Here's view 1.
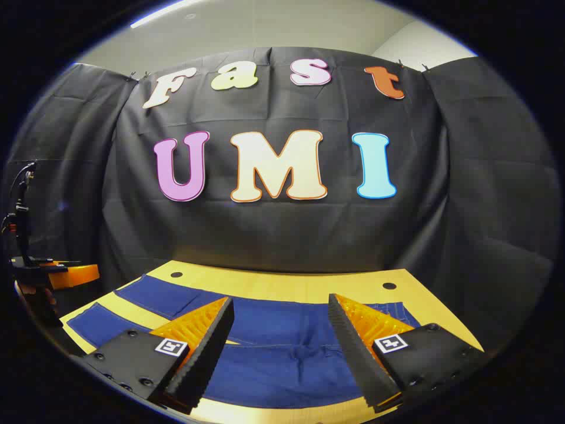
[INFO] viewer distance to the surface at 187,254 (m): 0.76
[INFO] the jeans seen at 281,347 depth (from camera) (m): 0.31
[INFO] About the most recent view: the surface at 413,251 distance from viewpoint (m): 0.70
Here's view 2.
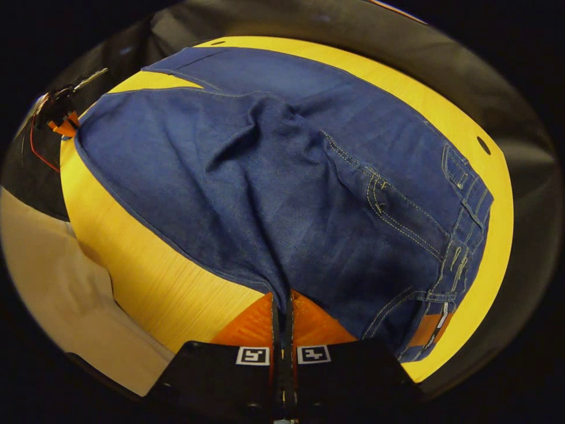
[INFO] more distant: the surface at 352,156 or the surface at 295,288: surface at 352,156
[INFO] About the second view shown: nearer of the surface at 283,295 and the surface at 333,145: surface at 283,295
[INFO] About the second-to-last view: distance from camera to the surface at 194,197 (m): 0.71
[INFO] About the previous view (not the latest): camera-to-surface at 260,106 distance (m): 0.70
